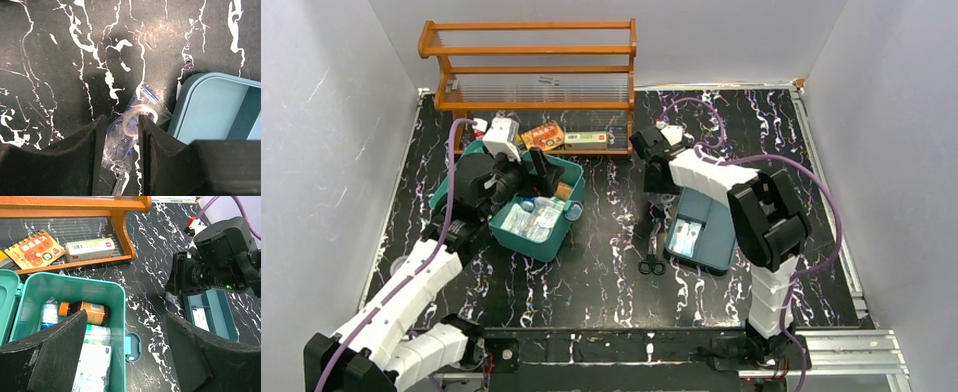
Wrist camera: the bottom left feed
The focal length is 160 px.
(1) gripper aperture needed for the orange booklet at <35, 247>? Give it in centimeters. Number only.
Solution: 10.4
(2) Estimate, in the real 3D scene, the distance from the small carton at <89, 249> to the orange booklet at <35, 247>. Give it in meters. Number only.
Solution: 0.131
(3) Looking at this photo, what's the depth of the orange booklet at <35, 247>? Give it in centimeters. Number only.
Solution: 37.4
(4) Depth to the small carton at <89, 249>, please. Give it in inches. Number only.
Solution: 14.7
